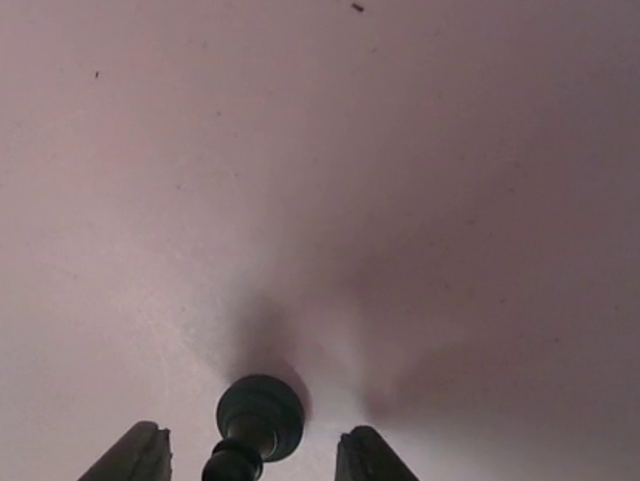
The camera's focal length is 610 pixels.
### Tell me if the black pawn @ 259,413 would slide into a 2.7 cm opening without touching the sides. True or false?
true

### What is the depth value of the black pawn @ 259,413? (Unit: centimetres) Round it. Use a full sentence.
The camera is separated from the black pawn @ 259,413 by 10 cm.

